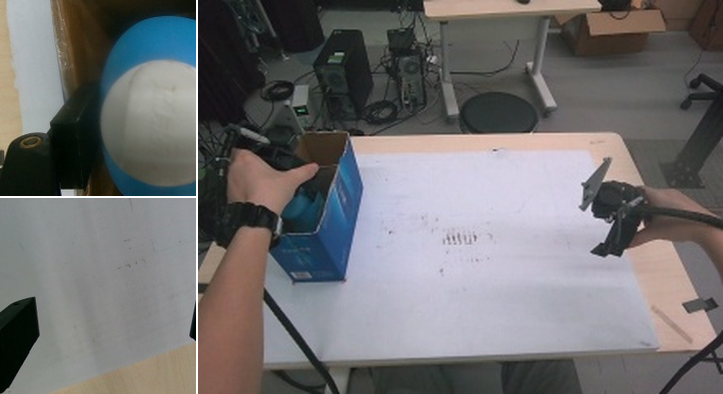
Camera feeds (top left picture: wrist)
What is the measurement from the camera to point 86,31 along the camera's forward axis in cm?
13.6

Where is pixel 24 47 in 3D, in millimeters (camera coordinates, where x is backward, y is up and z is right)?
(-303, 62, -89)

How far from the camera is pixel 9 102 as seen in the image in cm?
32.8

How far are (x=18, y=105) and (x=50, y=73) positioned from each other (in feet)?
0.213

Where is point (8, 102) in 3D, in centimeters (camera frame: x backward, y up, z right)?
(-32.8, -0.6, -11.3)

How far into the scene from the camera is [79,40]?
0.123 m

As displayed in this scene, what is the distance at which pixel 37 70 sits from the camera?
0.302 meters

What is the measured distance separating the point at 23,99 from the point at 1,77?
0.142 feet

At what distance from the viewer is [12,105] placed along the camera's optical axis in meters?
0.327

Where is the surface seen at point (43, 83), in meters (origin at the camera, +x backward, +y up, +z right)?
(-0.302, 0.018, -0.066)

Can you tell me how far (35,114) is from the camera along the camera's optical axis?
0.312 meters

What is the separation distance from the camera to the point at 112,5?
0.562ft

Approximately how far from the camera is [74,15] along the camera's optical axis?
11.9 cm

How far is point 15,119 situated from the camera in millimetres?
329
